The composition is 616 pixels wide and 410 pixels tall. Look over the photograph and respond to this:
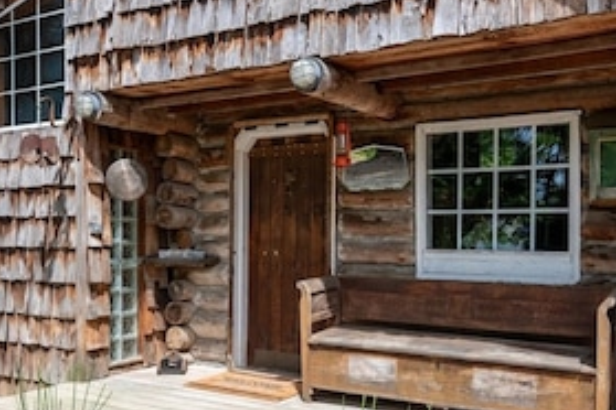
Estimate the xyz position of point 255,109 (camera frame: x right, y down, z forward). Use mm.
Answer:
(-467, -815, 5919)

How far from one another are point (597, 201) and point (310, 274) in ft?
7.53

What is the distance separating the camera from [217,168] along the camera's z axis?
6172 mm

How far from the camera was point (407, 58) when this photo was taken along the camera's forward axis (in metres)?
4.43

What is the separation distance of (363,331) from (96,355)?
2244mm

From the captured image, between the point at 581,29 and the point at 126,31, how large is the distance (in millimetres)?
3244

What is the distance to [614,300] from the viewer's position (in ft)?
12.6

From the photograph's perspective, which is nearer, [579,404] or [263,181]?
[579,404]

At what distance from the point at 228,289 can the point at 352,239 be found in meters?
1.31

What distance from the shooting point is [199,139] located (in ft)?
20.7

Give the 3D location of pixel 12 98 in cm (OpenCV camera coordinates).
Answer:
(-265, -94, 604)

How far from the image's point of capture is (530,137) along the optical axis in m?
4.87

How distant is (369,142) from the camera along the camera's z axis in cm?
540

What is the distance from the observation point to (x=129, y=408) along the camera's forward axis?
180 inches

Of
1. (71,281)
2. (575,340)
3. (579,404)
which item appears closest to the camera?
(579,404)

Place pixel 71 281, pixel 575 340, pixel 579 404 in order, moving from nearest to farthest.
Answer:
pixel 579 404 → pixel 575 340 → pixel 71 281

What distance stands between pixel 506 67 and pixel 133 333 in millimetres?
3810

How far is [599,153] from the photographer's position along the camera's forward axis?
450cm

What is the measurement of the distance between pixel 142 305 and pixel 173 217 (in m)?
0.86

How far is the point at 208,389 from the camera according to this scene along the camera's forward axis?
5.18m

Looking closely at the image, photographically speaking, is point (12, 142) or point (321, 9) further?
point (12, 142)

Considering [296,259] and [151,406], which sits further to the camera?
[296,259]

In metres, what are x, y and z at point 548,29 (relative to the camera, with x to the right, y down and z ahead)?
(1.29, -0.93, 3.77)
